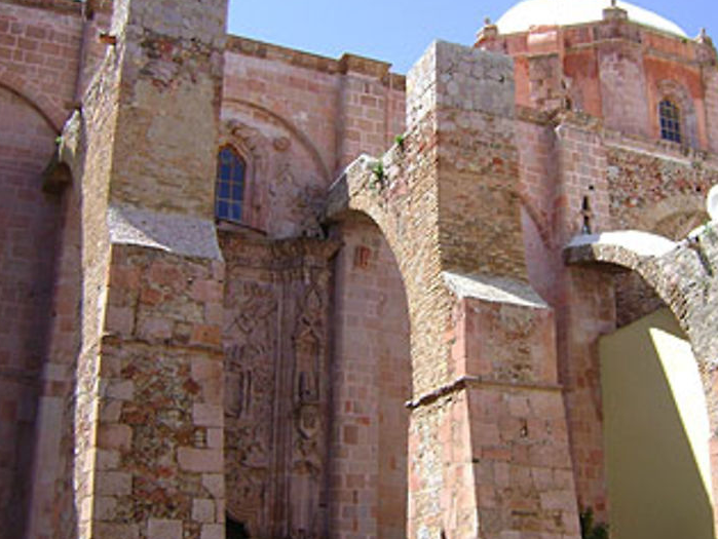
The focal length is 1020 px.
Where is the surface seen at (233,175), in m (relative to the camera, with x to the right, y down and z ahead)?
(-1.71, -1.29, 14.04)

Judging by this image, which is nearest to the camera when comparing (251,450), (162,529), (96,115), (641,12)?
(162,529)

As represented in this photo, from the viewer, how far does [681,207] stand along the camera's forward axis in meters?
16.5

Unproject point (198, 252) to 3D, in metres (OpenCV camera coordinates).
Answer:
(-1.40, -0.15, 9.03)

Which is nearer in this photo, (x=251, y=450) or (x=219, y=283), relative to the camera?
(x=219, y=283)

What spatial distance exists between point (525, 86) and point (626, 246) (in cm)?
765

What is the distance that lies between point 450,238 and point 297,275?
11.1ft

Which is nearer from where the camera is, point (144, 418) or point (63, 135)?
point (144, 418)

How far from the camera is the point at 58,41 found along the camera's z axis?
1324cm

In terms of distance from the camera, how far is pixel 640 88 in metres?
19.3

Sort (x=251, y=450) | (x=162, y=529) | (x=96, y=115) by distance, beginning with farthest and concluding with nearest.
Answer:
(x=251, y=450), (x=96, y=115), (x=162, y=529)

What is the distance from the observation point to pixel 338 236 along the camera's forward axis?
13624mm

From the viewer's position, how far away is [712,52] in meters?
20.4

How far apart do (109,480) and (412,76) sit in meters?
5.88

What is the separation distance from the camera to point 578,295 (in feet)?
47.6

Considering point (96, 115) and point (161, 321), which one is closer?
point (161, 321)

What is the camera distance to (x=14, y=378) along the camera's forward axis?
1161 cm

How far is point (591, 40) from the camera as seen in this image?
1992 cm

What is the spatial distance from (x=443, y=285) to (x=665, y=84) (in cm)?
1163

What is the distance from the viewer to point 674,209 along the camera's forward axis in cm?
1643

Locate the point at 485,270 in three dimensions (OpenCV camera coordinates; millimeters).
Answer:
(1298, 11, 10453)

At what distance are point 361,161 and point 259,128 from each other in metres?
1.99

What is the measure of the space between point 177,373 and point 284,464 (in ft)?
14.1
